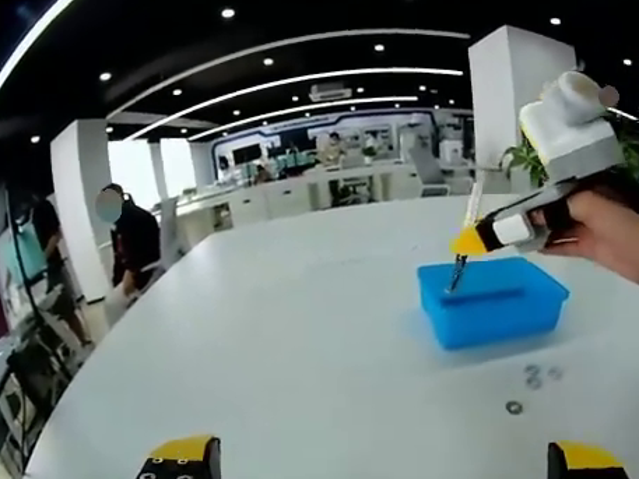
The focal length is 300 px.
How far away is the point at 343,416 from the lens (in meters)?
0.23

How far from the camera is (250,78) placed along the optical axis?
4.18m

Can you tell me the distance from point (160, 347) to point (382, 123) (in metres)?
5.76

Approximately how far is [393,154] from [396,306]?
17.036ft

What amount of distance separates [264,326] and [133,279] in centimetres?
144.0

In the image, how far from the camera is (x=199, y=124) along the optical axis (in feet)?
17.98

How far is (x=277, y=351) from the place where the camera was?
0.35 meters

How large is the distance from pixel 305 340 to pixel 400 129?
576.1cm

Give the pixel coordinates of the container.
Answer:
(491, 303)

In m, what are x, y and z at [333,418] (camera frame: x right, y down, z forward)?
(0.007, 0.159, 0.231)

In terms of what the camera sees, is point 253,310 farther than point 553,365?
Yes

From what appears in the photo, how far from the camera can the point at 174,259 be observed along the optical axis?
1731 mm

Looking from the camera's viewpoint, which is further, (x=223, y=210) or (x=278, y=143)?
(x=278, y=143)

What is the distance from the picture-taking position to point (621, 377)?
0.511 feet

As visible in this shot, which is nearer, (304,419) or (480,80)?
(304,419)

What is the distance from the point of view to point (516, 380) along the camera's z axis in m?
0.21

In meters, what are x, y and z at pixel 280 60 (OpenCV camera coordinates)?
(-0.718, -2.658, 3.787)

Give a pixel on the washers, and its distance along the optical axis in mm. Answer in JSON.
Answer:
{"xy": [532, 379], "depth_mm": 207}

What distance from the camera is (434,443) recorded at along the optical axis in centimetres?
17.9
